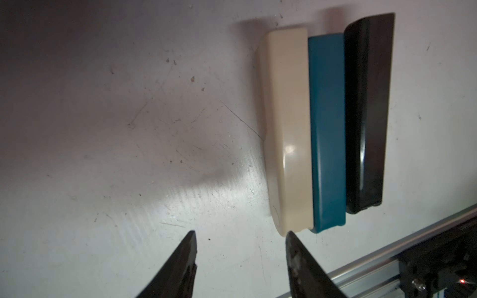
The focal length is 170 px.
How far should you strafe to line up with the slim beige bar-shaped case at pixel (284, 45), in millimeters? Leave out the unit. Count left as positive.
-27

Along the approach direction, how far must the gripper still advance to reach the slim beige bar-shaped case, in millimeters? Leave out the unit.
52

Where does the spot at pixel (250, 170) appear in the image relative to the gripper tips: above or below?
above

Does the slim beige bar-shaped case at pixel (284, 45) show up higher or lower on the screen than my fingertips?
higher

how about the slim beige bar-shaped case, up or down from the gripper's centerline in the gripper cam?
up

